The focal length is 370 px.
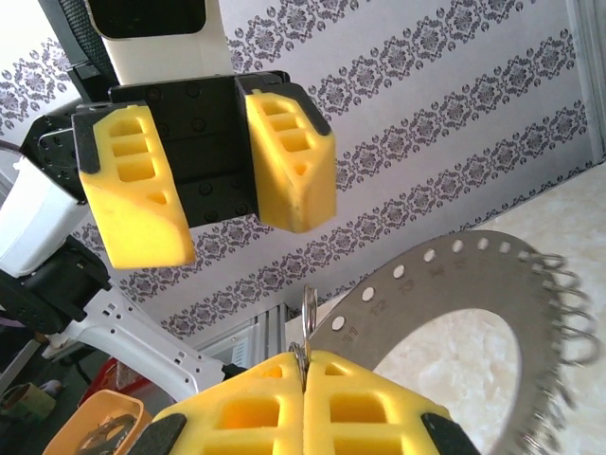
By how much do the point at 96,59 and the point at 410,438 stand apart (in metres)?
0.25

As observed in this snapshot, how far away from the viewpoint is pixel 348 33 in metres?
0.61

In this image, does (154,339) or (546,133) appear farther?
(546,133)

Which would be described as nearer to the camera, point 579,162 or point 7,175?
point 7,175

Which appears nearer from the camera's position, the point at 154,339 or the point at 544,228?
the point at 154,339

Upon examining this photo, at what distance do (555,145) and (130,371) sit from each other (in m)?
1.06

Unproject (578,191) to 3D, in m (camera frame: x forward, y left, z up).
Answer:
(0.646, -0.482, 0.069)

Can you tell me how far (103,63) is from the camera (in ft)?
0.71

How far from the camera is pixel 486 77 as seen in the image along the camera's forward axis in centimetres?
65.3

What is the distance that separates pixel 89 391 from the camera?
36.91 inches

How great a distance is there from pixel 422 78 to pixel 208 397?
0.69 m

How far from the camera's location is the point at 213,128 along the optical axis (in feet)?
0.56

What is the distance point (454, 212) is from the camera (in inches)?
30.42

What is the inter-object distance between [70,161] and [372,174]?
0.56 meters

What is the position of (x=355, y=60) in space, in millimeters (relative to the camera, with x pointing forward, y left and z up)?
(625, -88, 289)

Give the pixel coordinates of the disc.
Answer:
(454, 303)

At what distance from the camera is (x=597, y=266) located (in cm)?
51.6

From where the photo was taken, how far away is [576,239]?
57.0cm
